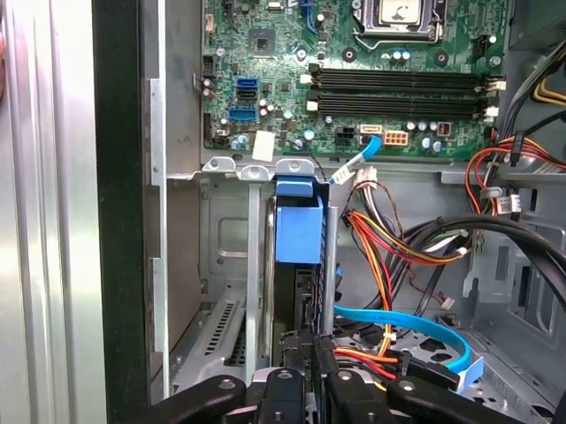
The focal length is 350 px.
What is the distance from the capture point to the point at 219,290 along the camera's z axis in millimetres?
325

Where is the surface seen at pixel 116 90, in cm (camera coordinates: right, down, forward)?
(-6.8, -5.1, 14.1)

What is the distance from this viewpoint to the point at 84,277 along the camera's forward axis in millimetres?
331

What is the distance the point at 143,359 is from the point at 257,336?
0.05m

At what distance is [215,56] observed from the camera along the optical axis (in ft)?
0.94

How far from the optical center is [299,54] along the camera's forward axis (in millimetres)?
286

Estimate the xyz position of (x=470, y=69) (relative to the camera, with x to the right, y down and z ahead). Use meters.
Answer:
(0.156, -0.122, 0.286)

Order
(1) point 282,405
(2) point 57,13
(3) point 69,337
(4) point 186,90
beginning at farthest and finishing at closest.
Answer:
(3) point 69,337 > (2) point 57,13 > (4) point 186,90 > (1) point 282,405

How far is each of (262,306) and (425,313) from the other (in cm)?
21.5

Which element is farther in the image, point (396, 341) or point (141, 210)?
point (396, 341)

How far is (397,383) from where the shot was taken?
10.4cm

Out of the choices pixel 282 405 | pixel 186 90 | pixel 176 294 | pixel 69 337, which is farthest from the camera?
pixel 69 337

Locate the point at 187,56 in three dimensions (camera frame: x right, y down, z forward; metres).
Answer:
(-0.070, -0.119, 0.258)

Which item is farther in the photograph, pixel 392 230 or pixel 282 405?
pixel 392 230

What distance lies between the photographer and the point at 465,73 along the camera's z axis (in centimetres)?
28.2

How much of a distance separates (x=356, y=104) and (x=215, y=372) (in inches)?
8.83

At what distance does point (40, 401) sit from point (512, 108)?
20.33 inches

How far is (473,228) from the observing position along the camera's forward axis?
0.25 m

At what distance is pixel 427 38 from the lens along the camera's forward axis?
281 millimetres

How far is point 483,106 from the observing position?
0.27 meters

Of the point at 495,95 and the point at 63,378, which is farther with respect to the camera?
the point at 63,378

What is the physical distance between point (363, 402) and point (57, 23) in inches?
14.63

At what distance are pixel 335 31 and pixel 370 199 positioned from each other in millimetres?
141
